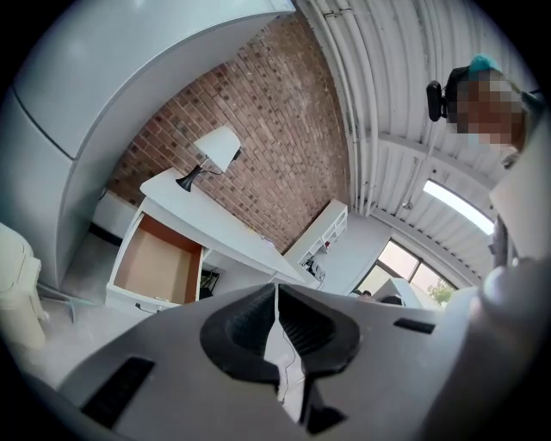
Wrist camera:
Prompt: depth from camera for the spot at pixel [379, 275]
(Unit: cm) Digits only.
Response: 246.9

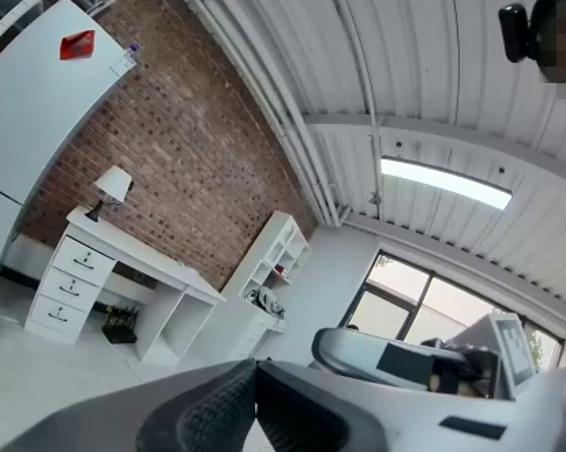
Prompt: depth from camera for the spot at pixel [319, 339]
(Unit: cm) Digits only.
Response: 13.1

